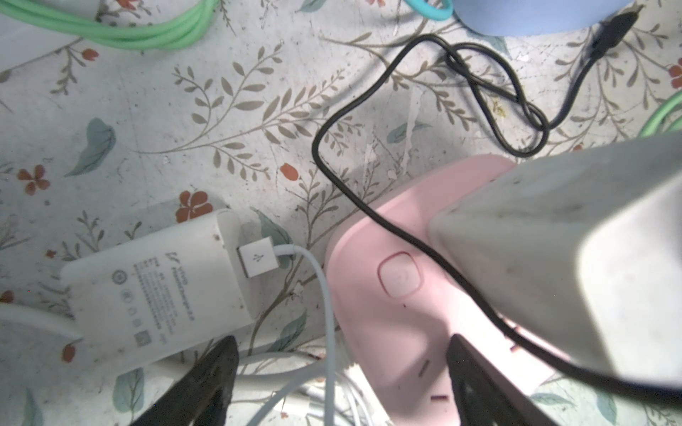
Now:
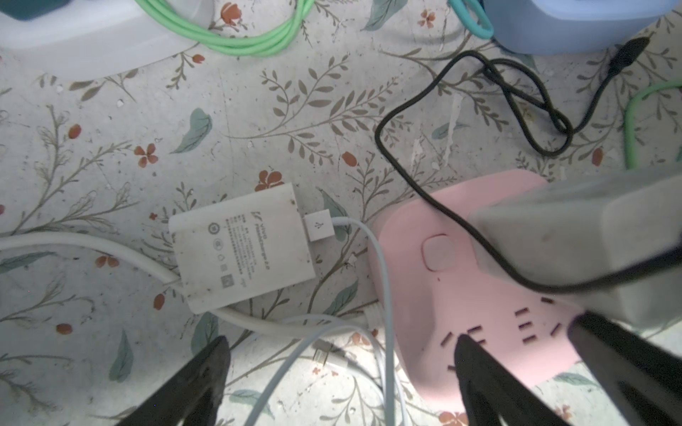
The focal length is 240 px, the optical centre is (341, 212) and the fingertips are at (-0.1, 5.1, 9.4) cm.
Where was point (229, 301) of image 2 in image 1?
[147, 361]
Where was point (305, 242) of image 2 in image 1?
[236, 284]
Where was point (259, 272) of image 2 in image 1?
[182, 324]
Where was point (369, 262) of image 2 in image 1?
[318, 291]
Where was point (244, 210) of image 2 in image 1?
[156, 252]
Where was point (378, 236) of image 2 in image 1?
[325, 267]
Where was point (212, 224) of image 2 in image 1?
[116, 272]
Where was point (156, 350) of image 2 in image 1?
[70, 408]
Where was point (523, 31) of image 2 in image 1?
[489, 10]
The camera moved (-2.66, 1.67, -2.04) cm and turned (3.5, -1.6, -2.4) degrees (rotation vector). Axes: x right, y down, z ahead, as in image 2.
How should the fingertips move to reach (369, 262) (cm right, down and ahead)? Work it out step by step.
In image 1: (318, 291)
Lens distortion: small
Without the rotation = (318, 291) rotated by (-3.5, 1.6, 2.4) degrees = (321, 306)
Parallax in x = 321 - 369 = -48 px
Pixels from centre = 321 - 341 = -20 px
Depth = (focal length * move right - pixels from centre * move ahead) / parallax = (240 * (-2.66) - (-20) * (-2.04)) / (-48) = (-638.4 - 40.8) / (-48) = -679.2 / (-48) = 14.2 cm
Right of the camera = (x - centre x) * depth / focal length = (369 - 341) * 14.2 / 240 = 1.7 cm
Down from the camera = (y - centre y) * depth / focal length = (262 - 212) * 14.2 / 240 = 3.0 cm
Offset = (right, down, depth) - fingertips = (1.7, 3.0, 14.2) - (-0.1, 5.1, 9.4) = (1.8, -2.1, 4.8) cm
Between the fingers? no
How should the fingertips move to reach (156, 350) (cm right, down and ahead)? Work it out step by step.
In image 1: (70, 408)
Lens distortion: small
Without the rotation = (70, 408) rotated by (-3.5, 1.6, 2.4) degrees = (63, 415)
Parallax in x = 63 - 156 = -93 px
Pixels from centre = 63 - 341 = -278 px
Depth = (focal length * move right - pixels from centre * move ahead) / parallax = (240 * (-2.66) - (-278) * (-2.04)) / (-93) = (-638.4 - 567.12) / (-93) = -1205.52 / (-93) = 13.0 cm
Right of the camera ≈ -10.1 cm
Down from the camera ≈ 7.1 cm
Offset = (right, down, depth) - fingertips = (-10.1, 7.1, 13.0) - (-0.1, 5.1, 9.4) = (-10.0, 2.0, 3.6) cm
Between the fingers? no
